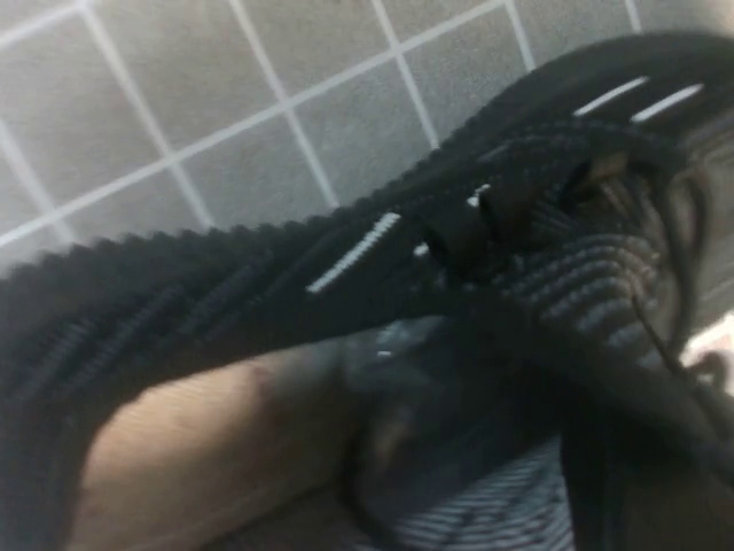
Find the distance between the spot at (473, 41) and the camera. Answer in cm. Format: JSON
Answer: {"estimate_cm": 22.6}
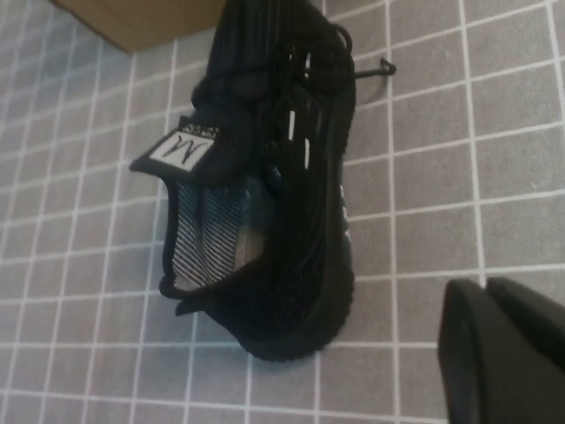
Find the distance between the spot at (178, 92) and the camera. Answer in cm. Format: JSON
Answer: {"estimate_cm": 45.3}
